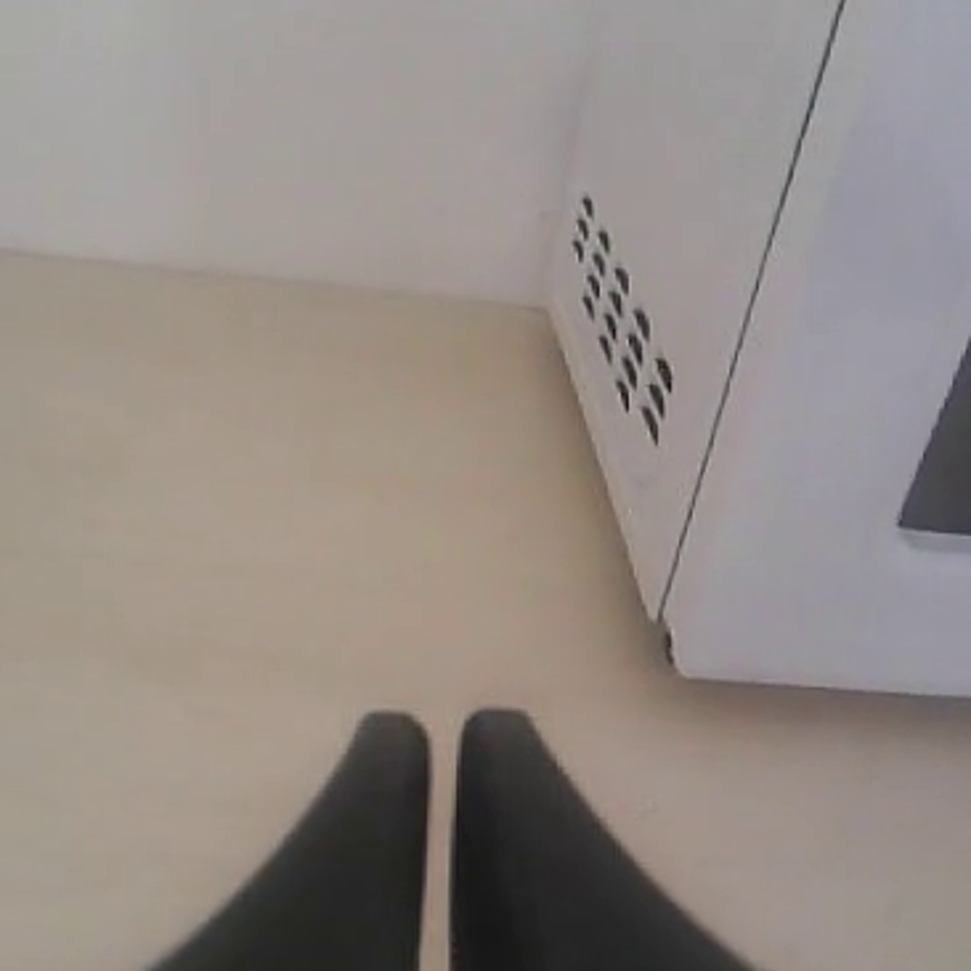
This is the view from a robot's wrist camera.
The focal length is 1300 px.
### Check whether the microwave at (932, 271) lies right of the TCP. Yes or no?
yes

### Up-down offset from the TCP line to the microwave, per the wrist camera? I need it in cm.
up: 1.3 cm

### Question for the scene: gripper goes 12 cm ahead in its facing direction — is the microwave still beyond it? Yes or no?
yes

